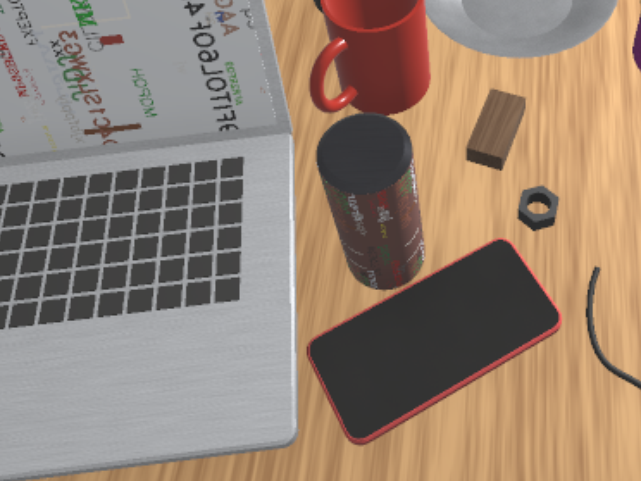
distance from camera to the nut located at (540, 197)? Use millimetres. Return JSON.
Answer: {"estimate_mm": 540}
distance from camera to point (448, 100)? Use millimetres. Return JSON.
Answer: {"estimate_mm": 598}
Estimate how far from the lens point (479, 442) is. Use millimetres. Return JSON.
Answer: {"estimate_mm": 483}
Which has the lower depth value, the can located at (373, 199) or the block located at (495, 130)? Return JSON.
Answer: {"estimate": "can"}
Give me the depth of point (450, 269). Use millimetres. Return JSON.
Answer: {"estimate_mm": 526}
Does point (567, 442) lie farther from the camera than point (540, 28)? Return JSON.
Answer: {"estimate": false}
